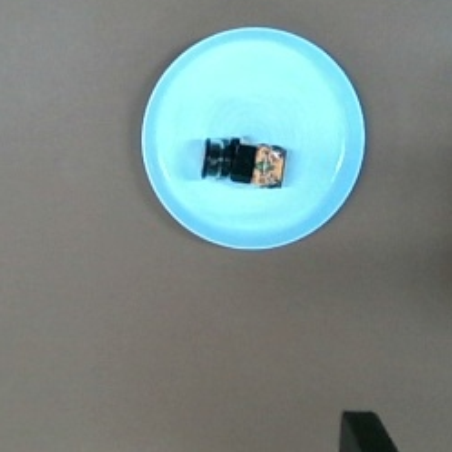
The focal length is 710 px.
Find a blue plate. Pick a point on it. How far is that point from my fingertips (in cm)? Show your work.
Where the fingertips would meet: pixel (132, 449), depth ≈ 16.4 cm
Blue plate: pixel (249, 84), depth ≈ 59.8 cm
Ahead = object depth - fingertip depth = 59.8 - 16.4 = 43.4 cm
Right of the fingertips ≈ 7.2 cm
Down from the fingertips ≈ -14.6 cm
Distance = √(ahead² + right² + down²) = √(43.4² + 7.2² + (-14.6)²) = 46.4 cm
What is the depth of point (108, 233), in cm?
61.9
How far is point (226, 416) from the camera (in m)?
0.636
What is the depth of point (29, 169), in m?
0.614
